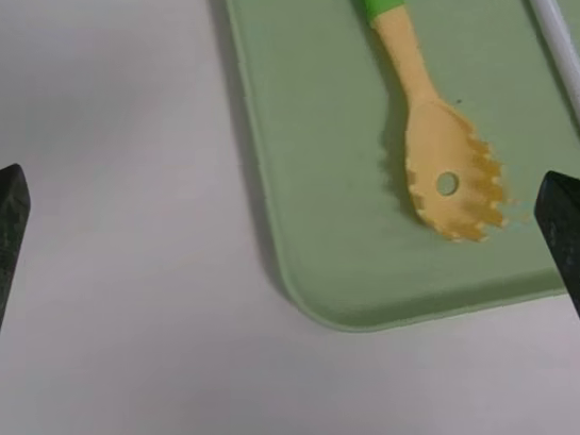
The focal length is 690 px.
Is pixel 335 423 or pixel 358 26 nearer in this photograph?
pixel 358 26

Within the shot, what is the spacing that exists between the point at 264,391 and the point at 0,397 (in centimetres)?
11.8

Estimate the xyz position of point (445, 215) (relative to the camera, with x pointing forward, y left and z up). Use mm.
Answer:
(294, -64, 1)

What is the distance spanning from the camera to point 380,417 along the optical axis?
308 millimetres

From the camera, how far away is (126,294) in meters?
0.294

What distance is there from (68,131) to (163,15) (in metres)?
0.063

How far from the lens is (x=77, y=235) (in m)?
0.290

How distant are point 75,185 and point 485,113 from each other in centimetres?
17.6

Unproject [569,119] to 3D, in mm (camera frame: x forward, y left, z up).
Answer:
(298, -116, 41)

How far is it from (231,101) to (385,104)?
65mm

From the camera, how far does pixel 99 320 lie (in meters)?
0.295

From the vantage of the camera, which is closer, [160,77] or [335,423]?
[160,77]

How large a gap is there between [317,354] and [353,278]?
3.7cm

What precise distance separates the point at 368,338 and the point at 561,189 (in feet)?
0.633

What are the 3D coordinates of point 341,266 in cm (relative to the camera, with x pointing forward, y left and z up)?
(29.8, -2.1, -2.1)

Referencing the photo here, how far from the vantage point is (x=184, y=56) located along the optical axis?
0.934 ft

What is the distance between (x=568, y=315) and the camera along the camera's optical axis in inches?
12.16

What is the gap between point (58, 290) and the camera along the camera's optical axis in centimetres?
29.2

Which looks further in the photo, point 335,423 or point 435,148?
point 335,423

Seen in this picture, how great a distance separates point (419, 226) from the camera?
29.8cm

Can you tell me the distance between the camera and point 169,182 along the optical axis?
0.290 metres
